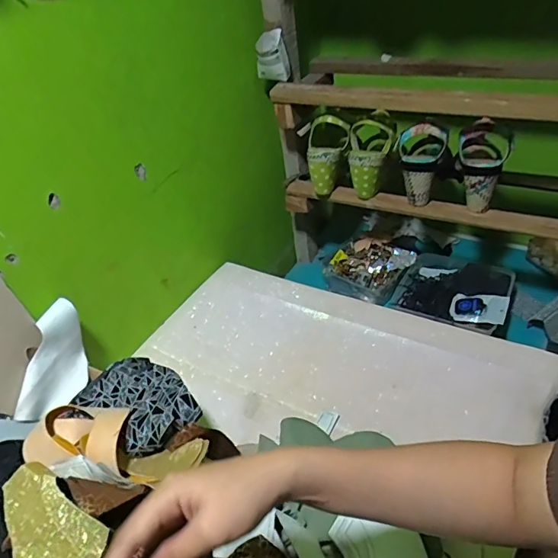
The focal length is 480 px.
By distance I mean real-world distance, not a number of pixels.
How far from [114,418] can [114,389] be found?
0.186 ft

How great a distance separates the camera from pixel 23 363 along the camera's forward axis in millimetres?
590

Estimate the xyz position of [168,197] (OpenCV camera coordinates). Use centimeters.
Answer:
(-18.2, -13.4, 78.6)

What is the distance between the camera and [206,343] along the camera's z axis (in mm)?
805

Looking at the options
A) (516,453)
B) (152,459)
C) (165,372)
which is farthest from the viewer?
(165,372)

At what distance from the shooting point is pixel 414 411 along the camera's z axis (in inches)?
26.19

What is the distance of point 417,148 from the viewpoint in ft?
2.863

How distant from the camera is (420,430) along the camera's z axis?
2.128 ft

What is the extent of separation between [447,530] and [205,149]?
70.2cm

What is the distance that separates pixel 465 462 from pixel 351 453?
8.8cm

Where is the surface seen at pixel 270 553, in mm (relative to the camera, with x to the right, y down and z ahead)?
(-8, 281, 486)

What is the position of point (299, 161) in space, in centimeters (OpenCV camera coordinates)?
(4.3, -24.3, 98.2)

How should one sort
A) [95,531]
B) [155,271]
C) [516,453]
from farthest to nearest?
[155,271], [95,531], [516,453]

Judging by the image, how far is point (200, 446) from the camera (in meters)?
0.524

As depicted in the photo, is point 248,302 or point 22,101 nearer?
point 22,101

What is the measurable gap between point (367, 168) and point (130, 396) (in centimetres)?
53.7

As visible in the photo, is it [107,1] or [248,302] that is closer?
[107,1]

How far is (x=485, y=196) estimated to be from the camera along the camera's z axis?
0.755 m

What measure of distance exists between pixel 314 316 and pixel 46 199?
1.445ft

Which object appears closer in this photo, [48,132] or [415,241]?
[48,132]

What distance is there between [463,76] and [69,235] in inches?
26.00

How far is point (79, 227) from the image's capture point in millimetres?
649

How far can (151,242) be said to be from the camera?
2.527ft
